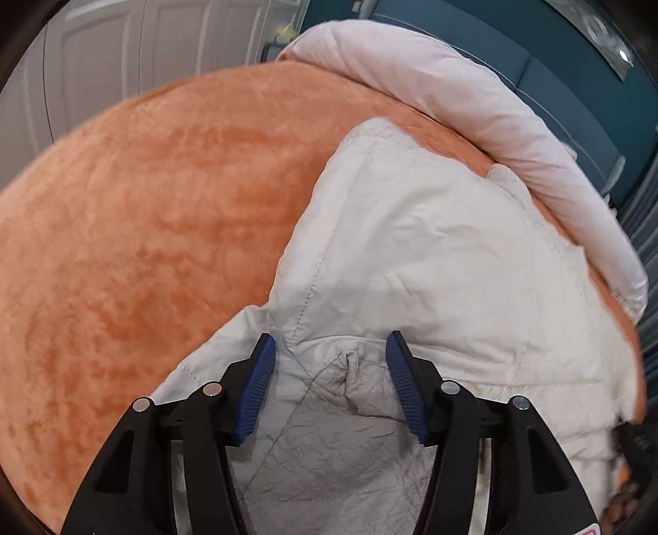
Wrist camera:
Prompt: How far off is the orange bedspread at pixel x=144, y=231 from the spot at pixel x=231, y=163?
Response: approx. 9.7cm

Prompt: What is the true 3D distance from the spot at pixel x=324, y=430 to the spot at pixel x=228, y=420?
Response: approx. 5.2cm

Prompt: How much distance separates the camera from the orange bedspread at pixel x=144, y=231?
Response: approx. 13.1cm

Prompt: please estimate depth for the spot at pixel x=324, y=430
Response: approx. 10.0cm

